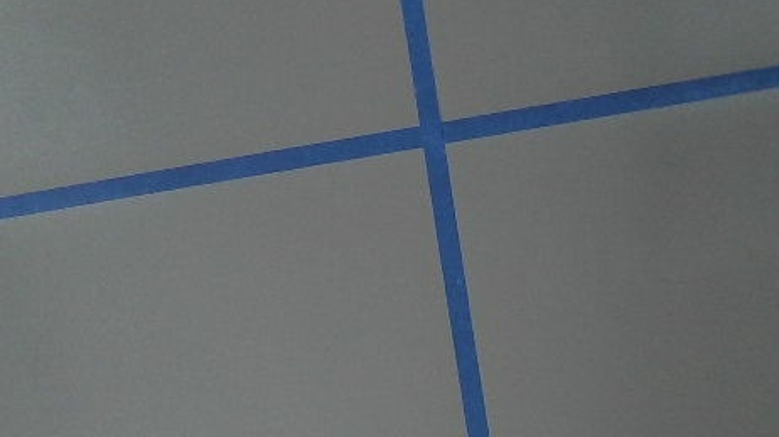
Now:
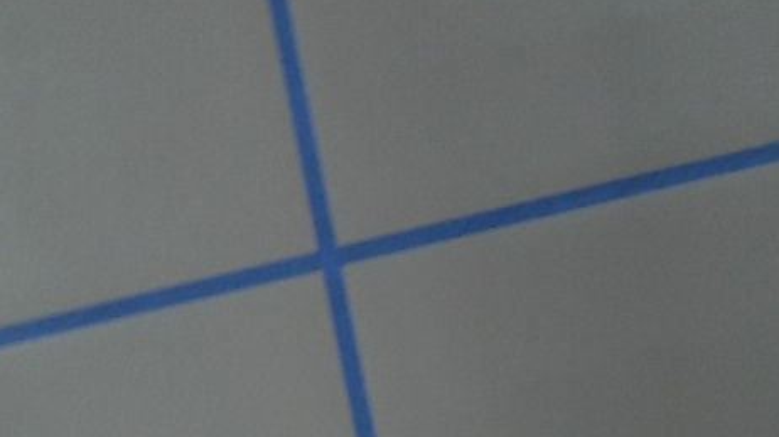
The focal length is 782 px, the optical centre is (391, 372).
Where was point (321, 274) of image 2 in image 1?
[421, 151]
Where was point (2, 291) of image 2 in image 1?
[72, 148]
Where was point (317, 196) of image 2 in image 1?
[423, 65]
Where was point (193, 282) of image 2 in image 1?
[280, 152]
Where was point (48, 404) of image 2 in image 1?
[115, 275]
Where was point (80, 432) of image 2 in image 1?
[148, 308]
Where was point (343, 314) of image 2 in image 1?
[441, 198]
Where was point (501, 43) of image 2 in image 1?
out of view
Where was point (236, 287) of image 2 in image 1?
[327, 161]
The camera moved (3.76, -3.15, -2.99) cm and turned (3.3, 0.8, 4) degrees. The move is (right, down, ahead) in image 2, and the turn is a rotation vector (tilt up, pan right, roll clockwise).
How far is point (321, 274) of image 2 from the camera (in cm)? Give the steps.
In image 1: (421, 151)
Lens distortion: small
Without the rotation = (421, 151) rotated by (-3.3, -0.8, -4) degrees = (396, 198)
Shift in y = 198 − 274 = -76 px
Pixels from centre = 198 − 372 = -174 px
Depth = (focal length × move down − pixels from centre × move ahead) / shift = (782 × (-3.15) − (-174) × (-2.99)) / (-76) = (-2463.3 − 520.26) / (-76) = -2983.56 / (-76) = 39.3 cm
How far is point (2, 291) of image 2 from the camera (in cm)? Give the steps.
In image 1: (72, 148)
Lens distortion: small
Without the rotation = (72, 148) rotated by (-3.3, -0.8, -4) degrees = (51, 218)
Shift in y = 218 − 291 = -73 px
Pixels from centre = 218 − 372 = -154 px
Depth = (focal length × move down − pixels from centre × move ahead) / shift = (782 × (-3.15) − (-154) × (-2.99)) / (-73) = (-2463.3 − 460.46) / (-73) = -2923.76 / (-73) = 40.1 cm
